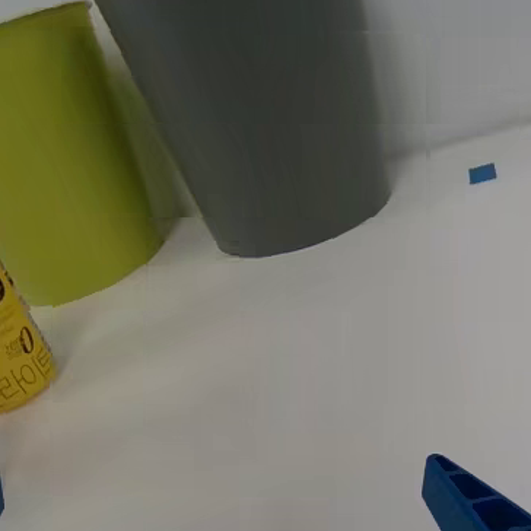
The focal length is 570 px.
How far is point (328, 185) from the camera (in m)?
0.42
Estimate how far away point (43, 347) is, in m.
0.39
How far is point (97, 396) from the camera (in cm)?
35.3
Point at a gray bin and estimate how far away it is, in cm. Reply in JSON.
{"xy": [253, 43], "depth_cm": 37.0}
